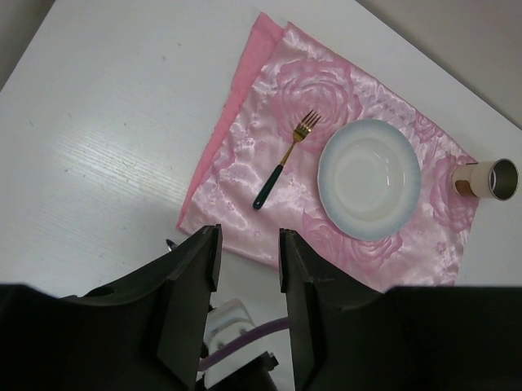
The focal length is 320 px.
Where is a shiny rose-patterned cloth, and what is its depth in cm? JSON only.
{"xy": [289, 75], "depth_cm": 52.7}
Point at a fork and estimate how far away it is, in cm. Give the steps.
Position in the image: (311, 120)
Edge pixels: (253, 205), (315, 112)
Span in pixels = sqrt((315 - 253)^2 + (205 - 112)^2) = 112 px
True span: about 19.3 cm
Distance from the camera = focal length * true span / span in pixels = 320 * 19.3 / 112 = 55.1 cm
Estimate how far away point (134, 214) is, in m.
0.466
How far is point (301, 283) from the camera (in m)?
0.084
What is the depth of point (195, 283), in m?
0.110
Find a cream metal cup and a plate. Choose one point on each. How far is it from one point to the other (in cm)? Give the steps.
Cream metal cup: at (486, 179), depth: about 57.5 cm
Plate: at (369, 177), depth: about 58.5 cm
Gap in the image plane: about 21.2 cm
Depth gap = 58.5 - 57.5 = 1.0 cm
Total distance = sqrt(gap in the image plane^2 + depth gap^2) = sqrt(21.2^2 + 1.0^2) = 21.2 cm
